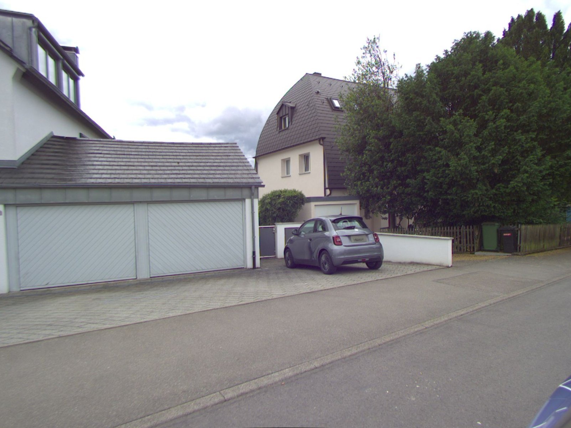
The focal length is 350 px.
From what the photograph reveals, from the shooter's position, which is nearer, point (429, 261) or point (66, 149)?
point (429, 261)

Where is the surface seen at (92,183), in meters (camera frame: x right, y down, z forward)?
(-5.08, -0.78, 9.35)

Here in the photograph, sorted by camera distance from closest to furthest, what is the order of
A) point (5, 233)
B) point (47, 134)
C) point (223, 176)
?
point (5, 233), point (223, 176), point (47, 134)

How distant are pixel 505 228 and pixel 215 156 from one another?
1066cm

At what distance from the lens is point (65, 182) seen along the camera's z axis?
9234mm

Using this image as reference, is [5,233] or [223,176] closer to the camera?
[5,233]

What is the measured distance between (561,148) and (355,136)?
7.47 m

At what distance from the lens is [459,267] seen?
369 inches

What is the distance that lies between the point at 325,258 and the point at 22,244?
7.74 m

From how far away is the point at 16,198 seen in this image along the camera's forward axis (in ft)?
29.1

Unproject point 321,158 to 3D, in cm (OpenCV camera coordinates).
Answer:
(205, -301, 2006)

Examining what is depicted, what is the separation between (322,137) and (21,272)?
579 inches

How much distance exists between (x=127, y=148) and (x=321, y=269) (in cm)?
773

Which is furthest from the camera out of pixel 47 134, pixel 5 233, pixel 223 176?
pixel 47 134

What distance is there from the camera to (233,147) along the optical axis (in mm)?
13958

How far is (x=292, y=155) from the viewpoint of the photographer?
23.0 metres

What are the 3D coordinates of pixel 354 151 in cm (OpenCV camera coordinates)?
(323, -281, 1648)

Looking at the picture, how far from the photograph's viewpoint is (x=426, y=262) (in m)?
10.2

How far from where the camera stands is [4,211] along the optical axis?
884 centimetres

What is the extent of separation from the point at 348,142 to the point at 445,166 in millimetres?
4987

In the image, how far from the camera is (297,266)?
1120 centimetres

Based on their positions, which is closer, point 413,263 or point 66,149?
point 413,263

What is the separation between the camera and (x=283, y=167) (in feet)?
80.1
